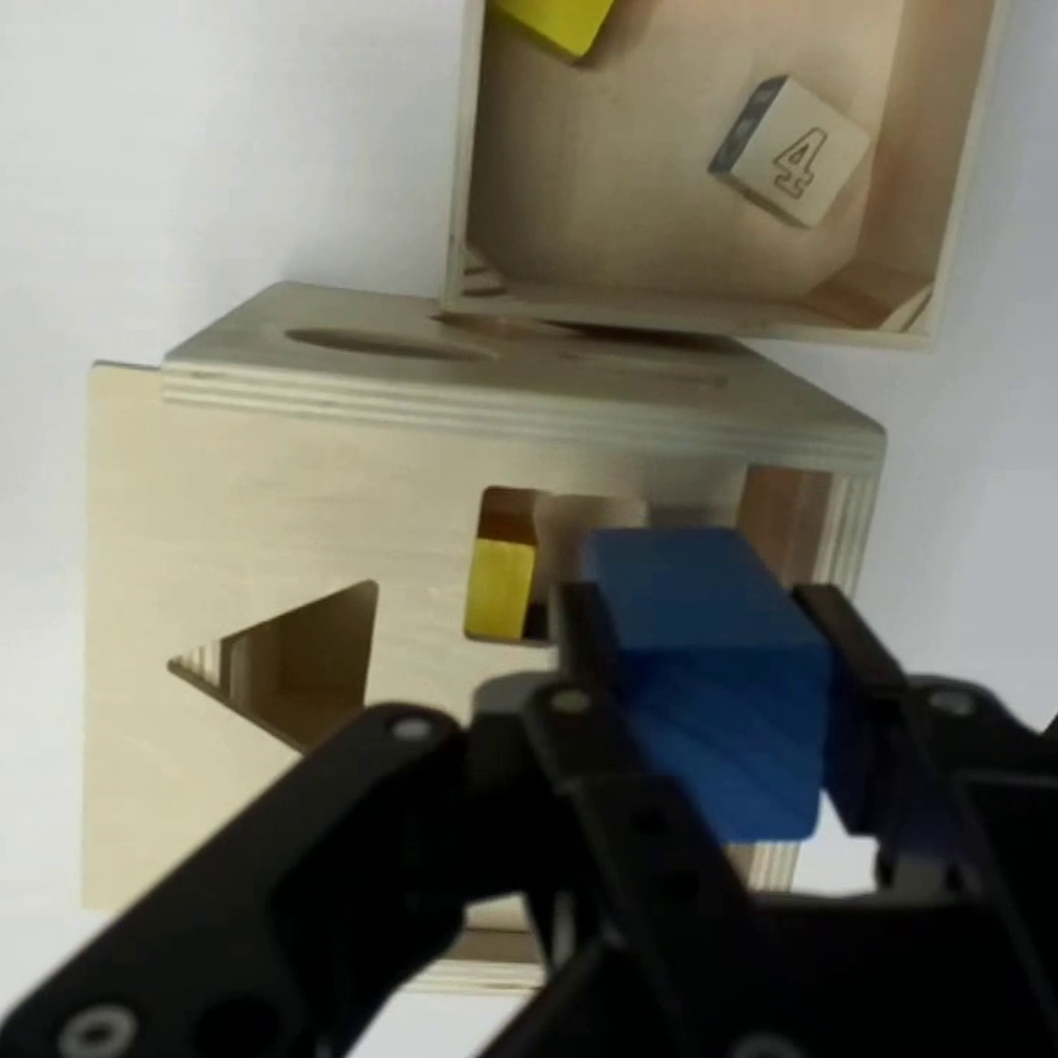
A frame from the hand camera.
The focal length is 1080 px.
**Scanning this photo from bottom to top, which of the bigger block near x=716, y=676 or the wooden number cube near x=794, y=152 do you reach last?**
the wooden number cube

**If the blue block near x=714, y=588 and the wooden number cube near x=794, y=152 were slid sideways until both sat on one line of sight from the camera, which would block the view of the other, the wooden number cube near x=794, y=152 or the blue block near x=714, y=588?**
the blue block

